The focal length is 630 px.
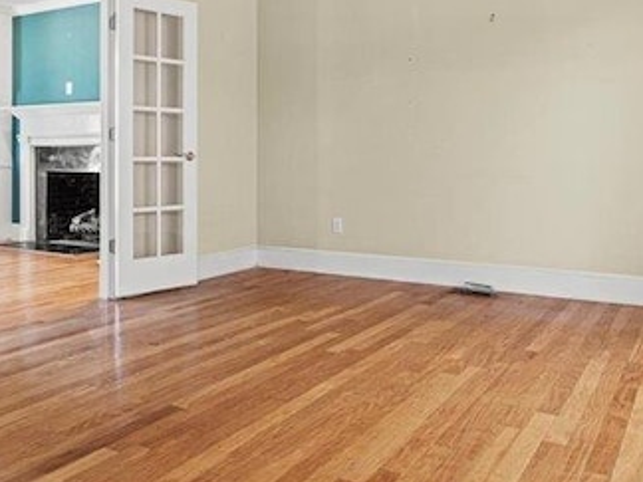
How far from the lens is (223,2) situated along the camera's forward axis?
5031mm

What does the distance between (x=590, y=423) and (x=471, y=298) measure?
1979 millimetres

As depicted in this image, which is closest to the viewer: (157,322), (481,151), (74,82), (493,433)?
(493,433)

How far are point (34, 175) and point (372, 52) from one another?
4.54 meters

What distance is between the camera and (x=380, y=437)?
7.41 ft

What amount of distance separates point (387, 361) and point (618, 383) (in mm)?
995

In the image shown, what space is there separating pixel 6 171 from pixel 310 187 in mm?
4301

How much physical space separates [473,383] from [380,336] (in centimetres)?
78

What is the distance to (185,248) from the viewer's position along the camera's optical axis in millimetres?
4707

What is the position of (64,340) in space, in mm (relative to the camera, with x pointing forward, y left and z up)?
(3459, 1339, -498)

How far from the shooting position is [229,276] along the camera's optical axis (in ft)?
16.9

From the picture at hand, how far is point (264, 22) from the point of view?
5.34 metres

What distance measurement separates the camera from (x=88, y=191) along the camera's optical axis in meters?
7.15

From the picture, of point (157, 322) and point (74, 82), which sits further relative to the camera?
point (74, 82)

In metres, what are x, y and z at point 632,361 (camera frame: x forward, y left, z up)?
(3.00, -1.46, -0.55)

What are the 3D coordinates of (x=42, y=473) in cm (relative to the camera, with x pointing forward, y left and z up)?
(205, 84, -68)

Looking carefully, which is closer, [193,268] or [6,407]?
[6,407]

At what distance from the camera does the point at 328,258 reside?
524 centimetres

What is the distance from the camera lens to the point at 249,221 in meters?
5.52

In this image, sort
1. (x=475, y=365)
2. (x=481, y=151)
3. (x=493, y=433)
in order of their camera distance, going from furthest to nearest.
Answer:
(x=481, y=151), (x=475, y=365), (x=493, y=433)

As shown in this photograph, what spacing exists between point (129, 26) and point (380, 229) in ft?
7.75

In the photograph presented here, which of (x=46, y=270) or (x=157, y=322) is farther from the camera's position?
(x=46, y=270)

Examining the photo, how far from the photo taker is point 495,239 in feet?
14.7
